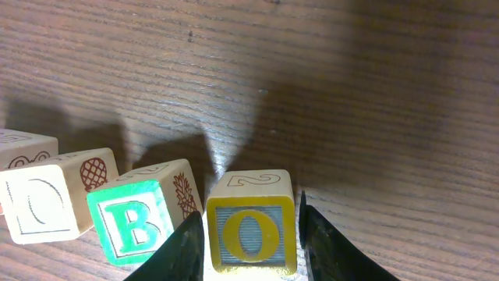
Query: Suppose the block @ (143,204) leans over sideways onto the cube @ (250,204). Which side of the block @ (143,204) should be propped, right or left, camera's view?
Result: right
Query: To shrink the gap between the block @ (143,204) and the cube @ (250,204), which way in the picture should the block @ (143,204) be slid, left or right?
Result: right
